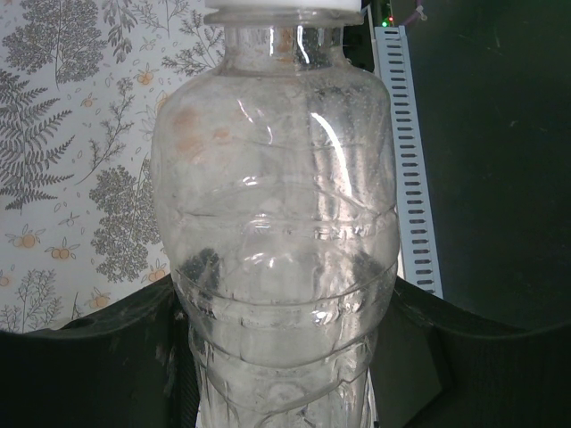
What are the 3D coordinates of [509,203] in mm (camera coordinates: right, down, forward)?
(267, -13, 406)

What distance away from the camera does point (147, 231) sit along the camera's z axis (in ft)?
1.168

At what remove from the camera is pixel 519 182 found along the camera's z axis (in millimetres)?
413

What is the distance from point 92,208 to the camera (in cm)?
35.5

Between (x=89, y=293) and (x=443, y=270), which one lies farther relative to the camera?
(x=443, y=270)

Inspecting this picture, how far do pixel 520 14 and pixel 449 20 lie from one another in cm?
10.4

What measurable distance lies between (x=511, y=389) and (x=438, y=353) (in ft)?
0.053

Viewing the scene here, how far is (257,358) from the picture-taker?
0.246ft

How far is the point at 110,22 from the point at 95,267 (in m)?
0.279

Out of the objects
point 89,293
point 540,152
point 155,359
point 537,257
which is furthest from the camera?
point 540,152

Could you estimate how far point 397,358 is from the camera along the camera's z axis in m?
0.090

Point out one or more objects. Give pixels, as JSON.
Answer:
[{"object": "clear bottle", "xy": [276, 224]}]

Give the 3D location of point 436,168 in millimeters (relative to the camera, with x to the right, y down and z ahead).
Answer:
(180, -54, 405)

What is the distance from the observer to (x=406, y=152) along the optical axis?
40.4 centimetres

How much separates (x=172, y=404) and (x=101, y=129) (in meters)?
0.352

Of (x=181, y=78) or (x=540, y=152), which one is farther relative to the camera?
(x=540, y=152)

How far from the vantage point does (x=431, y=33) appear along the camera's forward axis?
0.443m

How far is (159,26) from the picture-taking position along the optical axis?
15.91 inches
